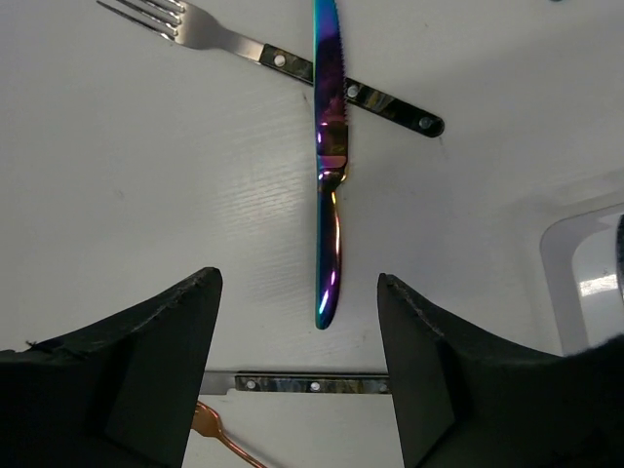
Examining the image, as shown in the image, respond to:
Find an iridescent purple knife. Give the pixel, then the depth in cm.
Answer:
[330,167], 23.1 cm

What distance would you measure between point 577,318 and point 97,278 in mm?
326

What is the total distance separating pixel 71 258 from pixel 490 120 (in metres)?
0.30

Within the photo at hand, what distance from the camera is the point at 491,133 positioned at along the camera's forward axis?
0.23 m

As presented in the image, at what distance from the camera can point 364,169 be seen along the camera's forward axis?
23.9 cm

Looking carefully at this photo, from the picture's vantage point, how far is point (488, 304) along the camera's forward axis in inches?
9.71

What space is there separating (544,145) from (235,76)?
19.1 centimetres

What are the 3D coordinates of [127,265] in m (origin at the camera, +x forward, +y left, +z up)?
(0.272, 0.132, -0.020)

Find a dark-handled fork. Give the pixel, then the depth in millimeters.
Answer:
(273,57), 223 millimeters

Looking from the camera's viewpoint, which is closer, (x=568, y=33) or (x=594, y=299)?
(x=568, y=33)

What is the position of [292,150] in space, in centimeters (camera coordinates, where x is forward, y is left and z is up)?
(24.1, 1.3, 5.5)

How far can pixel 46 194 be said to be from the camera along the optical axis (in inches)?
10.58

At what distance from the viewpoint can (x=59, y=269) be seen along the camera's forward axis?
11.01 inches

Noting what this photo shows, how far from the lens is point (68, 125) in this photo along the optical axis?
10.09 inches

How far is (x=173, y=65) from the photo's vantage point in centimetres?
24.0

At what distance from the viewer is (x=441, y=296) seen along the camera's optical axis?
249 mm

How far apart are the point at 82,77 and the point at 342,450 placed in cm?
31.7

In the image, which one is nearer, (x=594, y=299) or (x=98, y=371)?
(x=98, y=371)

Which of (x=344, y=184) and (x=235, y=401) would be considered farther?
(x=235, y=401)
